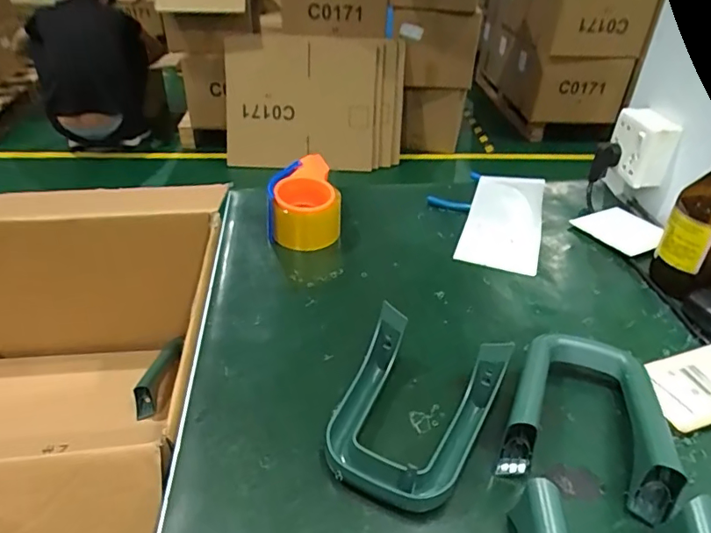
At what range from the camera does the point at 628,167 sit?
725 mm

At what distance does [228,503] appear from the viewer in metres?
0.40

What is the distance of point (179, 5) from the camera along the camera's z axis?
6.109ft

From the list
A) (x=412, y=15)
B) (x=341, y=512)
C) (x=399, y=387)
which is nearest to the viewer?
(x=341, y=512)

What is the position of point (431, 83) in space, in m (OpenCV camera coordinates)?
(0.358, -0.864, 2.414)

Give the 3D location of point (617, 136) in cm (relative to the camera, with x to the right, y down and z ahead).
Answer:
(38.4, -19.1, 74.9)

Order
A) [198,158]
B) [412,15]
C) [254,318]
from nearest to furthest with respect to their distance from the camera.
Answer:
[254,318] < [412,15] < [198,158]

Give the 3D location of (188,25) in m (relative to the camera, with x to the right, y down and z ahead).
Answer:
(-0.660, -0.952, 2.019)

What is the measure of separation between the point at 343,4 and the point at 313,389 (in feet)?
7.29

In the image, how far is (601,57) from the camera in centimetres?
244.7

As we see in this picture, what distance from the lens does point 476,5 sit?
2.28 meters

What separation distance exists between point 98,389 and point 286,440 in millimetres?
520

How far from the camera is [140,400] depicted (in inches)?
29.83

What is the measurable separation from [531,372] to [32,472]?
43.1cm

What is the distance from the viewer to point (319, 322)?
56.5cm

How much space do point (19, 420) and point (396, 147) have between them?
2146 millimetres

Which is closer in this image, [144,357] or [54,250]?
[54,250]

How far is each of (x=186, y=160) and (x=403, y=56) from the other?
1.13 metres

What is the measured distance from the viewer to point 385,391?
18.87 inches

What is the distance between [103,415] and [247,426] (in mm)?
483

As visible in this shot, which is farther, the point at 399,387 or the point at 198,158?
the point at 198,158

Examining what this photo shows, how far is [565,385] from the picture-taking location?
49.4 cm
